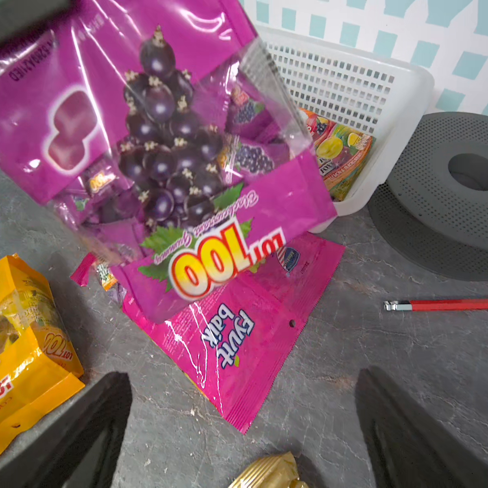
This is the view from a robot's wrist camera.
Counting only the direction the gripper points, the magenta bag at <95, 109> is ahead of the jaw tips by 8.2 centimetres.
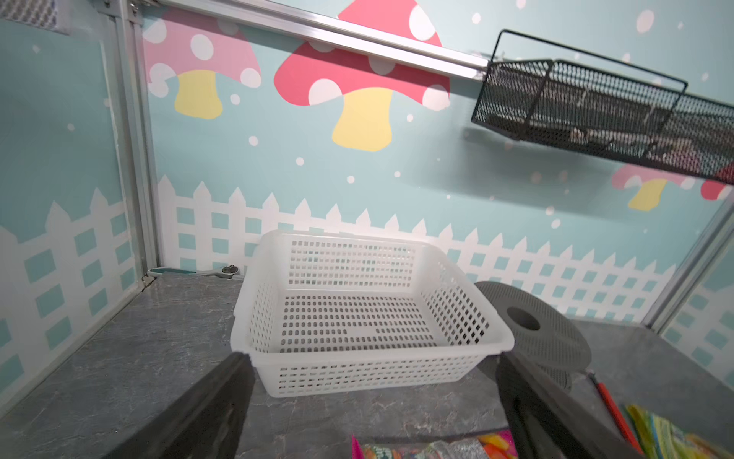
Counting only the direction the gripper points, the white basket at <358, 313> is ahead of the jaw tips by 29.4 centimetres.
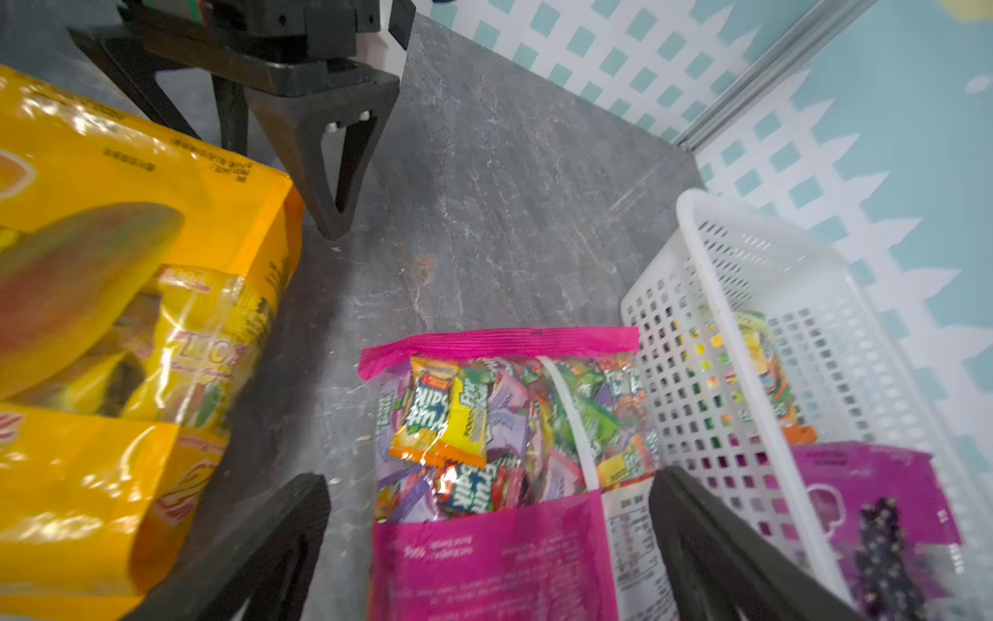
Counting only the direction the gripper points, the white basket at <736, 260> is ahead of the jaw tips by 24.8 centimetres.
